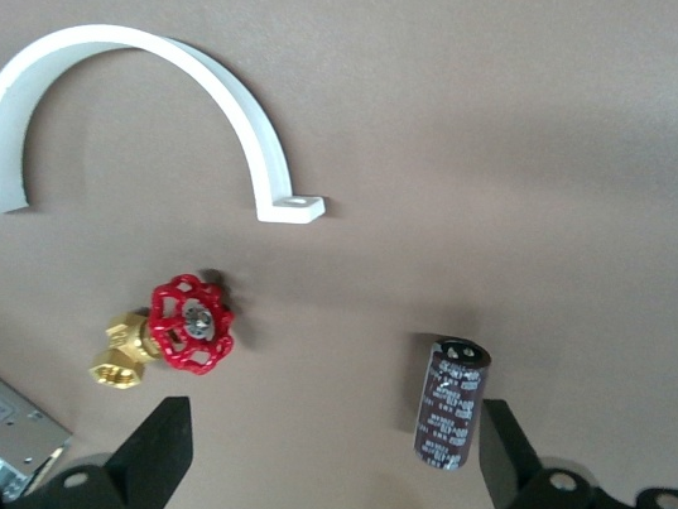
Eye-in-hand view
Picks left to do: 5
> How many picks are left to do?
There are 5 picks left to do.
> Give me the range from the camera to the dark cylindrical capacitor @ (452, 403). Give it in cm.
23.9 cm.
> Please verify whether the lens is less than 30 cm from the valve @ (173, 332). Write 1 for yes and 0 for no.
1
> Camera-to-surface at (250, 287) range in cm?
27.5 cm.
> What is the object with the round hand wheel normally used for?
It is used to control or shut off the flow of a fluid through a pipe.
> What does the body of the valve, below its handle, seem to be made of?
Brass or a similar yellow metal
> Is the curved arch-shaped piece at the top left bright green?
No, the curved piece is white.
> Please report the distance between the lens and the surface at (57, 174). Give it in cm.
27.9 cm.
